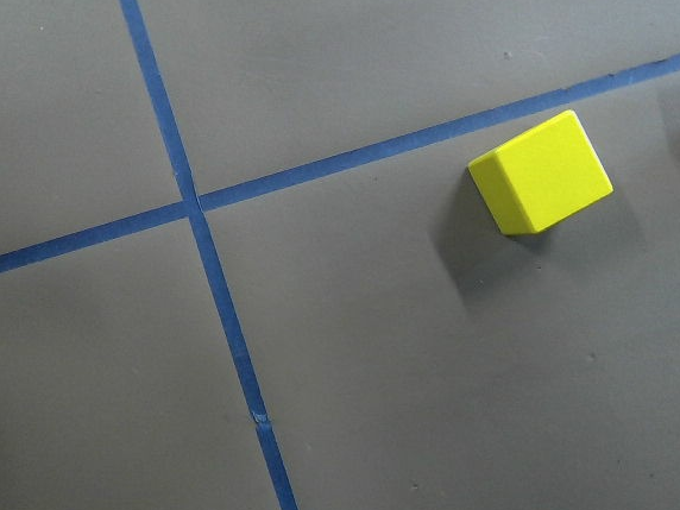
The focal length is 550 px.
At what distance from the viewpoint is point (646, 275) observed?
1.119 ft

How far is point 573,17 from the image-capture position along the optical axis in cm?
33.5

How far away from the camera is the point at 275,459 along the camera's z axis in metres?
0.331

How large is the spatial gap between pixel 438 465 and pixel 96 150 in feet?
0.909

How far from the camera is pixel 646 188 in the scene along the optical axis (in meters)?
0.340

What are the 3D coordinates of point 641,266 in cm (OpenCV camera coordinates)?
(18.6, 0.7, 34.1)

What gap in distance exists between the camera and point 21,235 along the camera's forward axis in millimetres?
321

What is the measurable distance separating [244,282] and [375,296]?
0.079 metres

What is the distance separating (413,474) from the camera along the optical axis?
0.336m

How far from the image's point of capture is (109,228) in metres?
0.323

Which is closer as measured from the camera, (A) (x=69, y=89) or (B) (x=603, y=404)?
(A) (x=69, y=89)

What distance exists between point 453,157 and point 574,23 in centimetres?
11.0

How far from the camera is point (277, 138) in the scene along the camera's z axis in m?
0.328

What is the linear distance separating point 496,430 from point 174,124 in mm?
268

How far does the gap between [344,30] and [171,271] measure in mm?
175

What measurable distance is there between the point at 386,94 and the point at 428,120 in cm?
2.9

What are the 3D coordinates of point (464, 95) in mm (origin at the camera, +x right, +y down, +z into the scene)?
(74, -95, 333)

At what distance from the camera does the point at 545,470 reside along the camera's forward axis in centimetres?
34.1

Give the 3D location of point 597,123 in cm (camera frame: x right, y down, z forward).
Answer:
(15.7, -8.0, 33.7)
